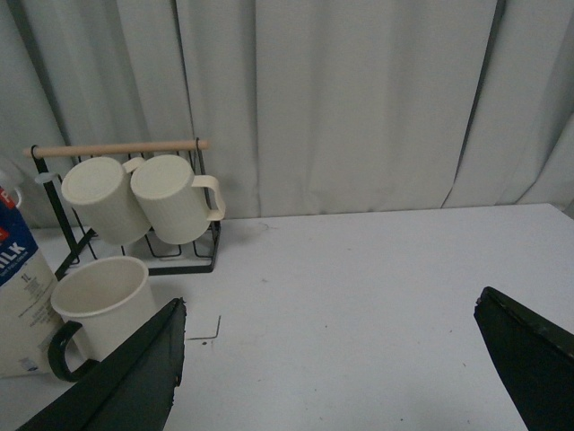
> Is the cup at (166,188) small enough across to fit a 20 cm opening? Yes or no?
Yes
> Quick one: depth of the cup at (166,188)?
424 mm
